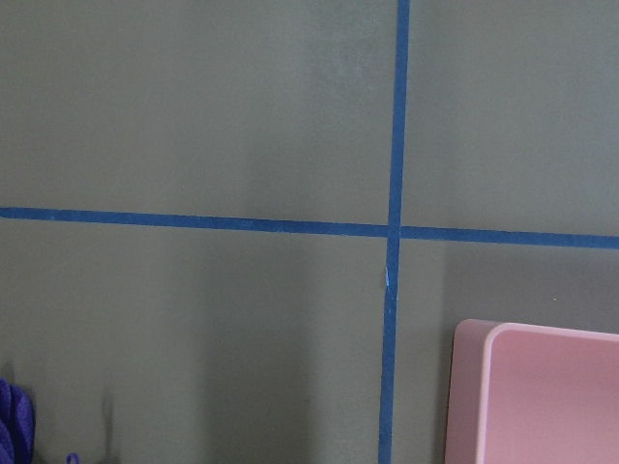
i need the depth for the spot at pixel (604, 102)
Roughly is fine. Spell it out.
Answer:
Thirty-six centimetres
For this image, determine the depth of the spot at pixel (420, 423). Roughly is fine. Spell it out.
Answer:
Thirty-five centimetres
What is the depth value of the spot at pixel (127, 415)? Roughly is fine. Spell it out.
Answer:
Thirty-seven centimetres
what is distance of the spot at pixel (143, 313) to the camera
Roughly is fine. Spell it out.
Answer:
Thirty-seven centimetres
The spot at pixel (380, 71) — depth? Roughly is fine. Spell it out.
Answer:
Thirty-seven centimetres
